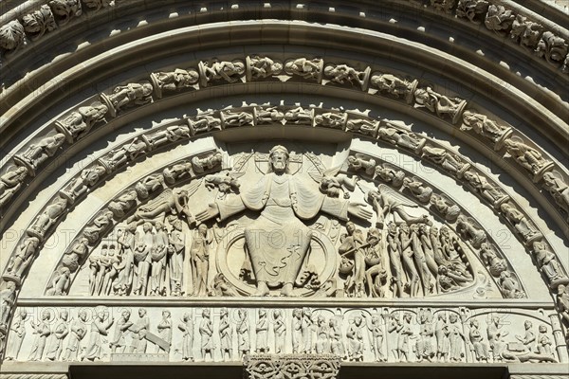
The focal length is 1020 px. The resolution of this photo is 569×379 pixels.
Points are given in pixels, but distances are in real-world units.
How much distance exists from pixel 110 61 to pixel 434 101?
3.50m

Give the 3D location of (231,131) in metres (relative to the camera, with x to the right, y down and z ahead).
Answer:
(-0.58, -0.65, 11.33)

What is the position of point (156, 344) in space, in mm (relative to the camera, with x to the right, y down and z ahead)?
(-1229, 1482, 9766)

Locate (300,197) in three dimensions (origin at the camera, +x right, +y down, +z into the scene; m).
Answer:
(0.17, 0.09, 11.05)

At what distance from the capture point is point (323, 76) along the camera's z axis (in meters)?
11.3

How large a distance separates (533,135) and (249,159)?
3.09 meters

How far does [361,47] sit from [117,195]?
122 inches

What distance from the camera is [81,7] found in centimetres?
1065

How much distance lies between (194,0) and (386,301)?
12.6 feet

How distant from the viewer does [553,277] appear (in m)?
10.1

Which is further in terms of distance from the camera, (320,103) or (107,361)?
(320,103)

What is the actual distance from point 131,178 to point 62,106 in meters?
1.05

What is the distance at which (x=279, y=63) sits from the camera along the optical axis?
1130 centimetres

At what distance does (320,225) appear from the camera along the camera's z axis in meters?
11.0

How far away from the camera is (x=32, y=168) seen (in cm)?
1027

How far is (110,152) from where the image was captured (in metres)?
10.9

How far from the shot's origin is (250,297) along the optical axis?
399 inches

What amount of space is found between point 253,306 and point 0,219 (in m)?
2.64

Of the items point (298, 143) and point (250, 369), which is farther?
point (298, 143)

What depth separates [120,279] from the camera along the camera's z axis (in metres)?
10.2

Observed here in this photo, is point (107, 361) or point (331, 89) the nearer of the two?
point (107, 361)
